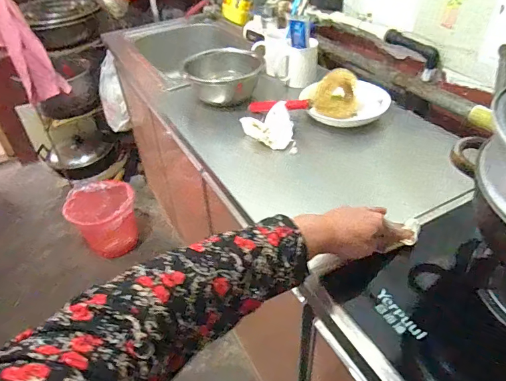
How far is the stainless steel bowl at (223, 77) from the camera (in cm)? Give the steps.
Opposite edges: (182, 69), (264, 69)
True size ≈ 19.3 cm
Apparent size = 264 - 182 = 82 px
Focal length ≈ 390 px
Distance = focal length × true size / apparent size = 390 × 19.3 / 82 = 91.8 cm
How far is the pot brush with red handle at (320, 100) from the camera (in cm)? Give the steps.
Opposite edges: (249, 104), (357, 103)
True size ≈ 22.2 cm
Apparent size = √((357 - 249)² + (104 - 103)²) = 108 px
Distance = focal length × true size / apparent size = 390 × 22.2 / 108 = 80.2 cm
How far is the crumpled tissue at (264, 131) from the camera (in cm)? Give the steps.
Opposite edges: (244, 133), (289, 113)
True size ≈ 9.6 cm
Apparent size = √((289 - 244)² + (133 - 113)²) = 49 px
Distance = focal length × true size / apparent size = 390 × 9.6 / 49 = 76.4 cm
